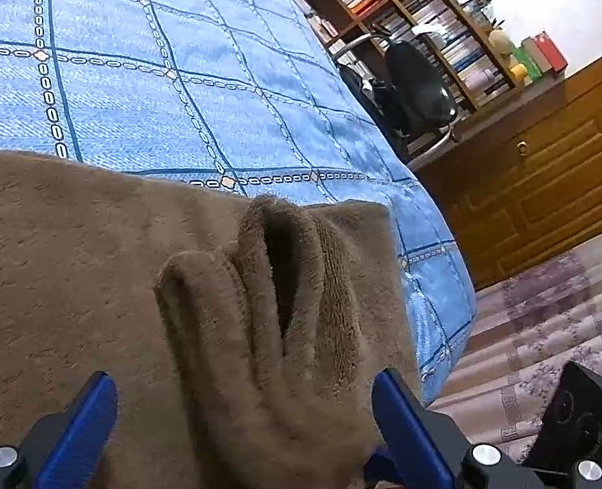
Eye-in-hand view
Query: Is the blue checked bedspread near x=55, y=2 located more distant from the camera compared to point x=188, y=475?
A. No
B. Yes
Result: B
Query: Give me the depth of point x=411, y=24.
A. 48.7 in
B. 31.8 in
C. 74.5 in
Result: C
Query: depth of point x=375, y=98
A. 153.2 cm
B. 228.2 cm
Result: A
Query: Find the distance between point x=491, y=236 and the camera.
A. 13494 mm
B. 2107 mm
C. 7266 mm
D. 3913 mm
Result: B
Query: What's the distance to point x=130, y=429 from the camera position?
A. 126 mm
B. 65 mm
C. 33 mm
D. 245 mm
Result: A
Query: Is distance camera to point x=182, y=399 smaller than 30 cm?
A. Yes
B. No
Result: A
